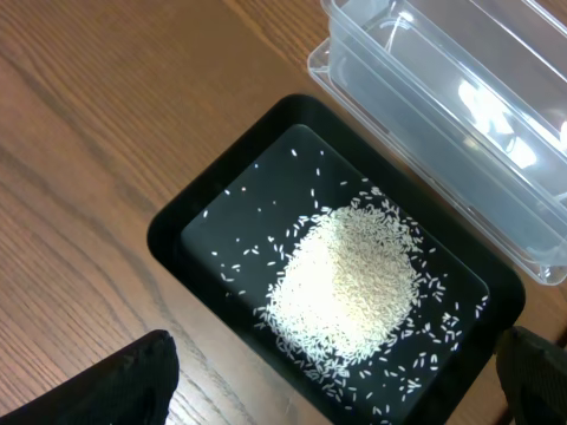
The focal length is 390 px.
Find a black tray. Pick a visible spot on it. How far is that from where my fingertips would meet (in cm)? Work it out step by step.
Where the fingertips would meet: pixel (331, 349), depth ≈ 9.5 cm
Black tray: pixel (269, 164), depth ≈ 35.7 cm
Forward = object depth - fingertip depth = 35.7 - 9.5 = 26.2 cm
Right of the fingertips ≈ -6.0 cm
Down from the fingertips ≈ -7.9 cm
Total distance = sqrt(forward^2 + right^2 + down^2) = sqrt(26.2^2 + (-6.0)^2 + (-7.9)^2) = 28.0 cm
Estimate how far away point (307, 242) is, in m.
0.34
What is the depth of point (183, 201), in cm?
31.8
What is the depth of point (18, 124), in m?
0.34
